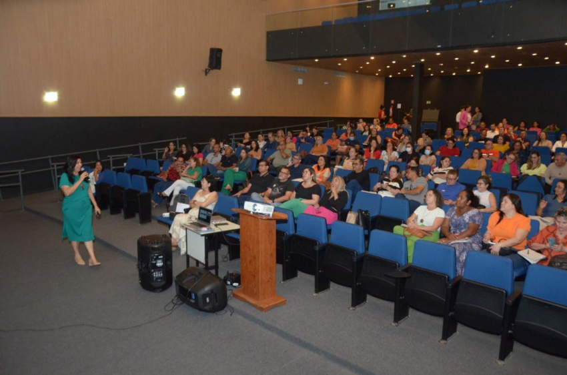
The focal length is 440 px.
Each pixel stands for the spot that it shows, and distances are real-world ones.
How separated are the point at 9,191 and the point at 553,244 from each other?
35.6ft

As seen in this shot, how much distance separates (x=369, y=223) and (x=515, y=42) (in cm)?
779

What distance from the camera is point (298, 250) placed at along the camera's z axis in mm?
4953

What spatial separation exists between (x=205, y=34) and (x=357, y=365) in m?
12.2

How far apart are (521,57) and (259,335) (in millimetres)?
13227

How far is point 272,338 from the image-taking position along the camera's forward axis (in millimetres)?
3904

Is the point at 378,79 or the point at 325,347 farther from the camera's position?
the point at 378,79

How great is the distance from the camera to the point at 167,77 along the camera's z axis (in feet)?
41.5

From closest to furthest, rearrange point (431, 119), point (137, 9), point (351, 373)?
1. point (351, 373)
2. point (137, 9)
3. point (431, 119)

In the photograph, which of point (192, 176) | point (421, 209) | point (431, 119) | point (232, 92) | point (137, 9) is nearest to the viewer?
point (421, 209)

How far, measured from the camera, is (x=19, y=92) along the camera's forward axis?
32.8 ft

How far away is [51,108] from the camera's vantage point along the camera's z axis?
34.7 ft

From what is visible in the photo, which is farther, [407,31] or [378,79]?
[378,79]

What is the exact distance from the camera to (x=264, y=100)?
15.8 meters

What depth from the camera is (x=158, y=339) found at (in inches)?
153

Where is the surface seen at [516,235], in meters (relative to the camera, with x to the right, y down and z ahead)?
(2.40, 0.49, 4.50)

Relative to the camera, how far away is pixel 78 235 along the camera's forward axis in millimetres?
5602

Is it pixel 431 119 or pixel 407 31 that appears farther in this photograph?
pixel 431 119

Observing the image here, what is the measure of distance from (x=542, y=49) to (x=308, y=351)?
37.4 feet

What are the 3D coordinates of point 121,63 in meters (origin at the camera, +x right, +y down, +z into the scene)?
(-4.30, -3.29, 11.58)

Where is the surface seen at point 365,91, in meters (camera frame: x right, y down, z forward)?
(3.90, -4.54, 20.72)

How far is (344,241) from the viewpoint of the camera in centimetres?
463

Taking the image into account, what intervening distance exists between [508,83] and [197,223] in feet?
51.2
